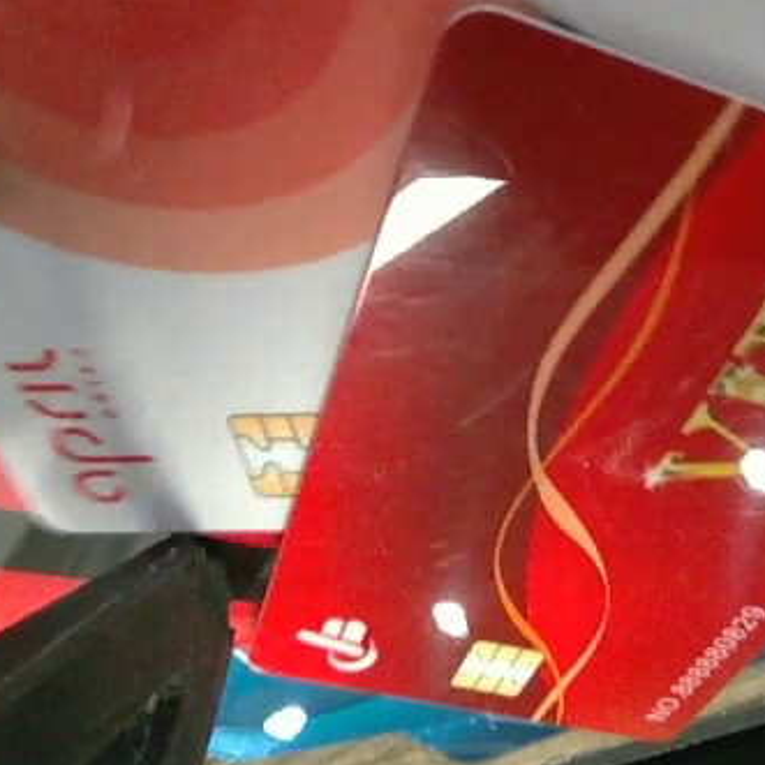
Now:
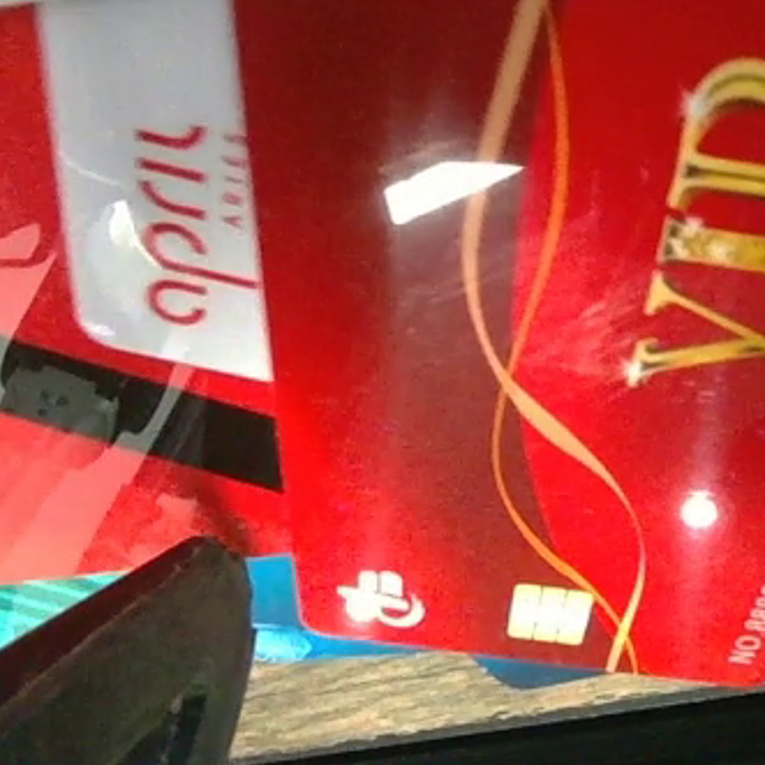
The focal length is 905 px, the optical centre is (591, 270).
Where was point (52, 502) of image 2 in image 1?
hidden
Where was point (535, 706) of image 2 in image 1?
out of view
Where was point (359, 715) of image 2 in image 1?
out of view
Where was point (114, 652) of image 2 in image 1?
on the gripper
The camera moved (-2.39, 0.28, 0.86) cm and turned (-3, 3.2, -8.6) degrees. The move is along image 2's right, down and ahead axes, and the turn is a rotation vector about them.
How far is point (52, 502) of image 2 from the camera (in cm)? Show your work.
Same point in image 1: hidden, so can't triangulate
Estimated depth ≈ 9.5 cm
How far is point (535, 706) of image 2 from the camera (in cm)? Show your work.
Same point in image 1: out of view, so can't triangulate
Estimated depth ≈ 12.6 cm
